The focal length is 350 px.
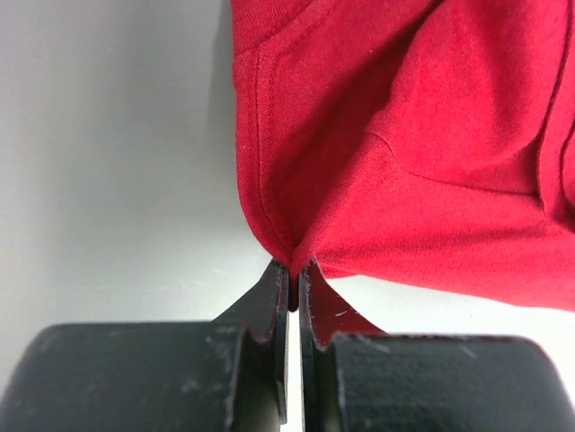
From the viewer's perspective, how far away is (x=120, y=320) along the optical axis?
168 millimetres

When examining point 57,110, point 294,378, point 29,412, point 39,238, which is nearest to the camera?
point 29,412

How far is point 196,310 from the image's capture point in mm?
175

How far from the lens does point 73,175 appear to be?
5.15 inches

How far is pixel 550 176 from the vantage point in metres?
0.155

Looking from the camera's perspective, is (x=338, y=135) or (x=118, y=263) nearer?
(x=338, y=135)

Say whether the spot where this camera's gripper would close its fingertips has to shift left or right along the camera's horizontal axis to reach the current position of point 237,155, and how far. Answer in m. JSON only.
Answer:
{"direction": "left", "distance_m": 0.020}

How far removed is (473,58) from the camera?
0.419 feet

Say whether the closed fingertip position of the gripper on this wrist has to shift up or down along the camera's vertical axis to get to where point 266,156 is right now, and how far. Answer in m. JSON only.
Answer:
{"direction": "up", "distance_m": 0.041}

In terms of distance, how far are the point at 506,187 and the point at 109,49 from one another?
16.9 cm

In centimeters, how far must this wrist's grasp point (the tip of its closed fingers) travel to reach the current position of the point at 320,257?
1.1

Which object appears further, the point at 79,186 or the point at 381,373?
the point at 79,186

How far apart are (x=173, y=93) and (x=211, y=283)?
0.088m

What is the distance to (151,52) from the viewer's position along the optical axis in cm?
11.7

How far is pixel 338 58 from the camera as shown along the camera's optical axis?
4.72 inches

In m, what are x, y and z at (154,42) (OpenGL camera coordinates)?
(-0.046, 0.058, -0.115)

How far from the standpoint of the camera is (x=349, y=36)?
0.117m

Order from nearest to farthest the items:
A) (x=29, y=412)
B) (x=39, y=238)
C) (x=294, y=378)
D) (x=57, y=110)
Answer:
1. (x=29, y=412)
2. (x=57, y=110)
3. (x=39, y=238)
4. (x=294, y=378)

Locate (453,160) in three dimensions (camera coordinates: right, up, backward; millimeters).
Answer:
(67, 23, -145)

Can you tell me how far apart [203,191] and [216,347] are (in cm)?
11.7

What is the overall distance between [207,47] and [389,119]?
68mm

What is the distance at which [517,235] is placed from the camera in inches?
6.60

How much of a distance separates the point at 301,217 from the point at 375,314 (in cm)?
9.9

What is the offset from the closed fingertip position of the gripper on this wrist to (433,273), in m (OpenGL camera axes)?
(0.066, -0.007, -0.015)

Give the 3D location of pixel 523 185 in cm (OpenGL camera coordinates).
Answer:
(10.5, 1.4, -15.8)

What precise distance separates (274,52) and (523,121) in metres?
0.100

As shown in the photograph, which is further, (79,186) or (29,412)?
(79,186)
